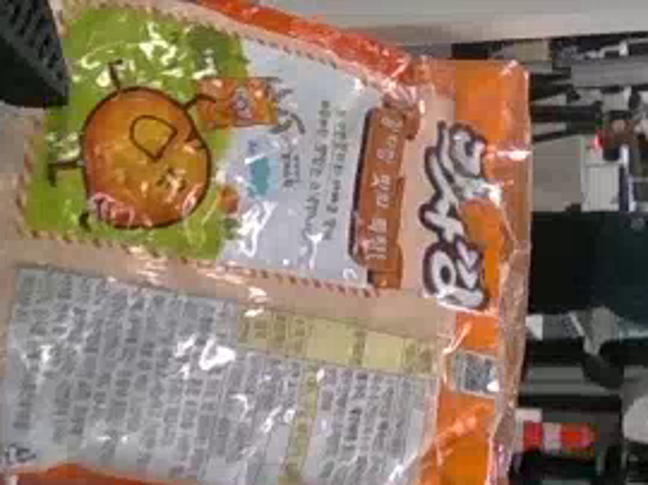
the Gamjakkang bag near [236, 339] camera distance:
251 millimeters
the spot at pixel [502, 238] camera range:
284 millimeters
the spot at pixel [246, 291] depth from viewpoint:
253 millimeters
the spot at pixel [18, 318] camera distance:
241 millimeters
distance from camera to the spot at pixel [397, 428]:
262 millimeters
distance the Gamjakkang bag near [236, 339] to the spot at pixel [42, 243]:
53 millimeters
est. distance the spot at pixel [18, 318] to the spot at pixel [87, 289]:
18 millimeters
